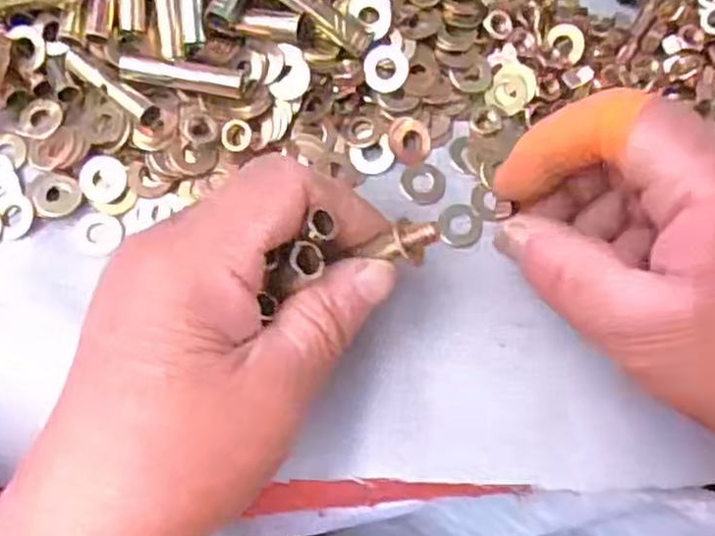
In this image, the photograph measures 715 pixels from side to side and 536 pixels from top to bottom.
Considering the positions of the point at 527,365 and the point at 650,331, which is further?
the point at 527,365

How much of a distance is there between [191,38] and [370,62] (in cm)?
6.6

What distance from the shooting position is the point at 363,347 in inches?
10.15

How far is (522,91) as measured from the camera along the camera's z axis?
286mm

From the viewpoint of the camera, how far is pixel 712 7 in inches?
11.44

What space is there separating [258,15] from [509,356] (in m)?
0.154

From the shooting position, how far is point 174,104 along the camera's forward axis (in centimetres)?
27.8

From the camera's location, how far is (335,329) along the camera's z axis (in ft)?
0.703

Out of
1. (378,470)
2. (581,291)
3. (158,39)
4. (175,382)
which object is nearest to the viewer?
(175,382)

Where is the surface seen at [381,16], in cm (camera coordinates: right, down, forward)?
(0.9, -9.4, 28.0)

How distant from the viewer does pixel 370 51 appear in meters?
0.282

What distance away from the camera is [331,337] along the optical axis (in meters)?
0.213

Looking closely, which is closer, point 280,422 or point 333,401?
point 280,422

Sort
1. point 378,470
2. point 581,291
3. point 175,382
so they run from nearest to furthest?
point 175,382 → point 581,291 → point 378,470

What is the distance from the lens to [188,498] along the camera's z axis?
0.612 feet

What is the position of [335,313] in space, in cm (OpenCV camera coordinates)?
(-0.6, 1.3, 21.8)

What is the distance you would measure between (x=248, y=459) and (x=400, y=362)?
7.7cm

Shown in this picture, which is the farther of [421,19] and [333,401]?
[421,19]

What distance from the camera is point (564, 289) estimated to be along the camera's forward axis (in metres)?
0.215

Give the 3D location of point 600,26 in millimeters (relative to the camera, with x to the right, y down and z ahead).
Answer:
(96, -95, 295)

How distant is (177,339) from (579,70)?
0.624ft

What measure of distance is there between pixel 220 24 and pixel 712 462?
227 mm

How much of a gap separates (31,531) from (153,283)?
66 mm
